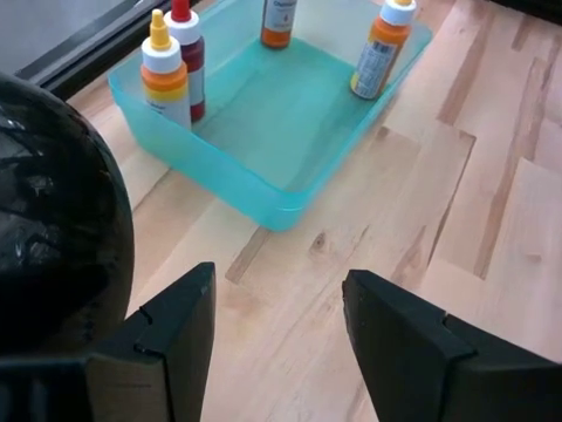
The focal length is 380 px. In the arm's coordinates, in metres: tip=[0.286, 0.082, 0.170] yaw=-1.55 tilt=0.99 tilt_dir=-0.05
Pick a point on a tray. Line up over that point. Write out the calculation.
Tray: at (258, 186)
Spot straight below the gripper: (240, 396)
Error right in the picture ≈ 0.006 m
Error up in the picture ≈ 0.121 m
Picture right, in the arm's axes = (cos(yaw), sin(yaw)) = (cos(-1.55), sin(-1.55)) = (0.021, -1.000)
Picture up, in the arm's axes = (-sin(yaw), cos(yaw)) = (1.000, 0.021)
Move = error right * picture right + error up * picture up = 0.006 * (0.021, -1.000) + 0.121 * (1.000, 0.021) = (0.121, -0.003) m
New position = tip + move = (0.286, 0.082) + (0.121, -0.003) = (0.407, 0.079) m
Length of the move = sqrt(0.121^2 + (-0.003)^2) = 0.121 m
Lined up before moving (within 0.02 m)? 0.121 >= 0.02, so no
